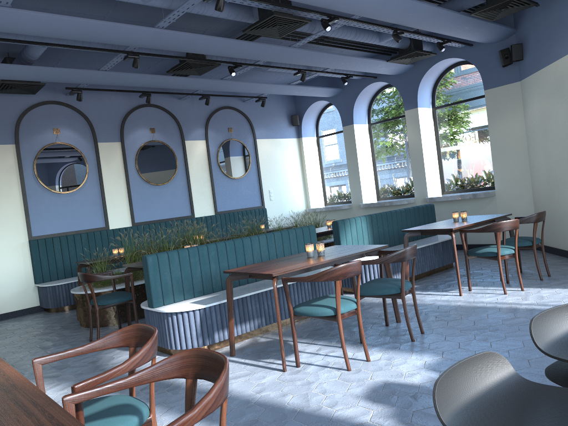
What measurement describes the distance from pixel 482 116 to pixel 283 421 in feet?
24.4

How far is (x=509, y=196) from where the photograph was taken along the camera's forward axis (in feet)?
26.5

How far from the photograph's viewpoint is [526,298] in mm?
5025

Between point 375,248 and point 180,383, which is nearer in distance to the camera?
point 180,383

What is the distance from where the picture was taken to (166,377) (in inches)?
75.0

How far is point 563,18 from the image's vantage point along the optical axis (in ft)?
20.4

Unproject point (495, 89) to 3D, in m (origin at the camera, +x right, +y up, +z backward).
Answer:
(3.46, 2.03, -8.04)

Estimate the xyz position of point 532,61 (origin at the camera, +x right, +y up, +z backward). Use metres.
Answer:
(3.66, 2.22, -7.23)

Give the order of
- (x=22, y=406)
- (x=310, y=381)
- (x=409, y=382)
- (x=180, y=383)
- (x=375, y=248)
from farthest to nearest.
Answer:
(x=375, y=248)
(x=180, y=383)
(x=310, y=381)
(x=409, y=382)
(x=22, y=406)

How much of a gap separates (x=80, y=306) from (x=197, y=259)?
226 cm

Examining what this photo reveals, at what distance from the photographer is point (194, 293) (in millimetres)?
4858

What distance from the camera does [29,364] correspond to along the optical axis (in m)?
4.86

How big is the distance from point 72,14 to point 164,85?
2.08 meters

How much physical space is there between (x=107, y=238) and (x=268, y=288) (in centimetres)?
467

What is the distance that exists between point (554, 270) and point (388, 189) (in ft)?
15.3

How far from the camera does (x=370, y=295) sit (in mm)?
4156

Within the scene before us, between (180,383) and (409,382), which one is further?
(180,383)

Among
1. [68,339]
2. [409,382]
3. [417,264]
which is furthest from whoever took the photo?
[417,264]

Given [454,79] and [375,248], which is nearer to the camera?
[375,248]

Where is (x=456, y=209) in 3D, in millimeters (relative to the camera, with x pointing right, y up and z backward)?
(3094, 65, -8808)

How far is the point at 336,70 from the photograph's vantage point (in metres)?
9.44

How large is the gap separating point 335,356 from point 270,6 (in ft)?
12.7

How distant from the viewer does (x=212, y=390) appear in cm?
157
